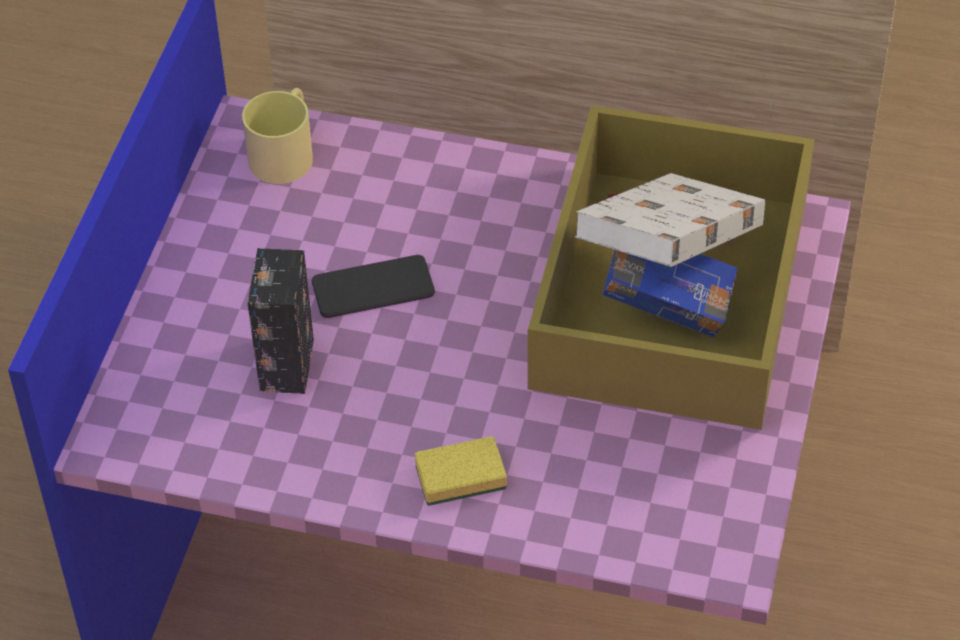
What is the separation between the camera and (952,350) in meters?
3.781

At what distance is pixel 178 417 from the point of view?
9.653 feet

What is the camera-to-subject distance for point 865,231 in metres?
3.950

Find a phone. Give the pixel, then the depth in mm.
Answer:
[372,286], 3067 mm

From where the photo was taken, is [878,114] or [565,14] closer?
[565,14]

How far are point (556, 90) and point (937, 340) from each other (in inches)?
31.31

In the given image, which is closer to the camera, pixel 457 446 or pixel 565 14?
pixel 457 446

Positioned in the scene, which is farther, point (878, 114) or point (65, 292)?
point (878, 114)

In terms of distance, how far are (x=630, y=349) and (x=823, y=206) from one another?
0.455 metres

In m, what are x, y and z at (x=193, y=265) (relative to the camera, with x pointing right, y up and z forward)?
(-0.382, 0.073, 3.107)

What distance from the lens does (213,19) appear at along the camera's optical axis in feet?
10.511

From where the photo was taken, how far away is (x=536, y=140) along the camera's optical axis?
3583 mm

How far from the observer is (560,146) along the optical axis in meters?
3.580

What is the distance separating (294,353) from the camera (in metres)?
2.901

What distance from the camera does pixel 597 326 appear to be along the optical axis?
302.5 centimetres

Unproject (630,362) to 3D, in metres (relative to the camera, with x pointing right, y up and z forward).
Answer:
(0.186, -0.052, 2.874)

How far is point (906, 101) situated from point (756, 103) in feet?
2.703

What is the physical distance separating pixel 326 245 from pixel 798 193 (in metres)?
0.632

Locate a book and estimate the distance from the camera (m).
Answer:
(670, 219), 2.900 m
